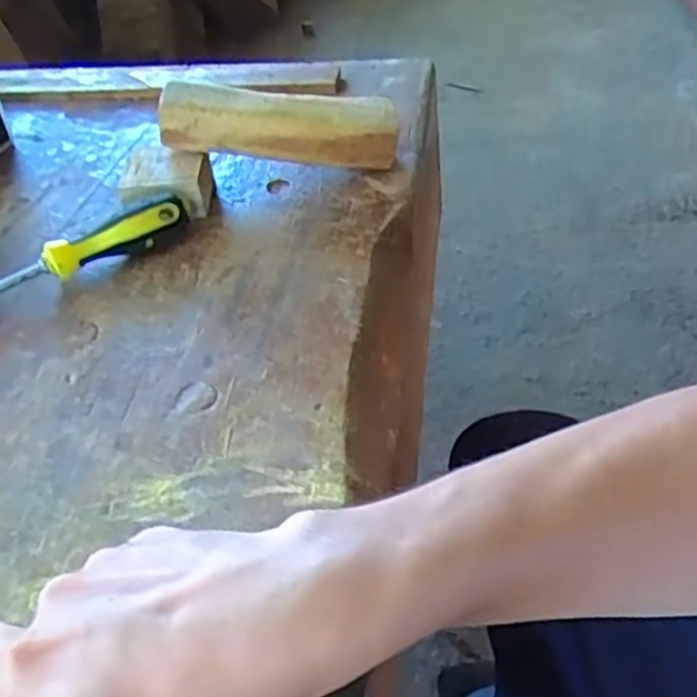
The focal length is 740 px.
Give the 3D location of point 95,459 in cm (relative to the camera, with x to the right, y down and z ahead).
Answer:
(-13.7, 6.0, 40.3)

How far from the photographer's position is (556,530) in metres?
0.254

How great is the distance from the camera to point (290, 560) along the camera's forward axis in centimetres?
23.8

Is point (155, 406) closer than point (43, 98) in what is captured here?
Yes

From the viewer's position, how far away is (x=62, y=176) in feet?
2.048

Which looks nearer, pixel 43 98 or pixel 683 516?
pixel 683 516

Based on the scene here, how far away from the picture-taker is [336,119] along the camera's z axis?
1.801ft

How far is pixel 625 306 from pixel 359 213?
1.038 meters

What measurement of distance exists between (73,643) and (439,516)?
126mm

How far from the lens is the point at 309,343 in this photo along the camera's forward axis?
450mm

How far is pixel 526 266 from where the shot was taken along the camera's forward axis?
5.152ft

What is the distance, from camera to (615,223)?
1.596 m

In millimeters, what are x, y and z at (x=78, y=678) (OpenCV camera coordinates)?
(-84, 102, 230)

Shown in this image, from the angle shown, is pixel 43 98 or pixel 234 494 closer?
pixel 234 494

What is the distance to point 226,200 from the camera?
0.578 m

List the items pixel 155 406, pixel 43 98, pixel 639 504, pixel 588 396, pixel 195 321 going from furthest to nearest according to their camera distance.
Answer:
pixel 588 396, pixel 43 98, pixel 195 321, pixel 155 406, pixel 639 504

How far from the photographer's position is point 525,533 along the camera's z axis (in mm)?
251

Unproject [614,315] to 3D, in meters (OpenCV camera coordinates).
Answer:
(0.511, -0.064, 1.425)

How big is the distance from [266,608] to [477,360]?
1182mm

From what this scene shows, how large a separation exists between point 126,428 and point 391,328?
0.179 metres

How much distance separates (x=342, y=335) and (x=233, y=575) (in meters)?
0.232

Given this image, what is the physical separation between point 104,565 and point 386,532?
0.333 feet

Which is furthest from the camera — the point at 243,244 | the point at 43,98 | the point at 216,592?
the point at 43,98
